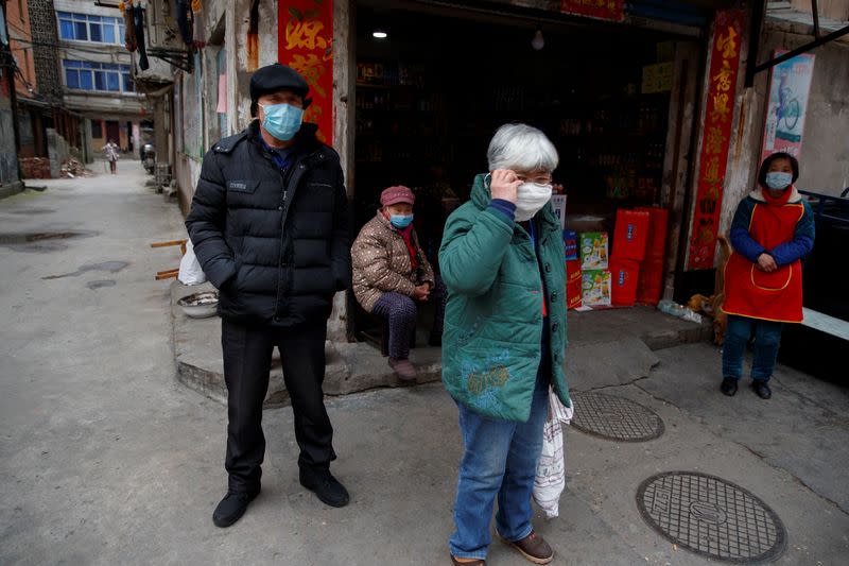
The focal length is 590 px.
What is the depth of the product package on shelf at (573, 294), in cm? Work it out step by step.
Edge pixels: (576, 279), (576, 309)
True span ≈ 30.6 cm
Span in the image = 309 - 279 = 30 px
Depth = focal length · true span / span in the image = 590 · 30.6 / 30 = 601.8 cm
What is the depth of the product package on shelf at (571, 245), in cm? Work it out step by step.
Edge pixels: (570, 229), (573, 260)
True span ≈ 32.0 cm
Span in the image = √((573 - 570)² + (260 - 229)²) = 31 px
Depth = focal length · true span / span in the image = 590 · 32.0 / 31 = 609.0 cm
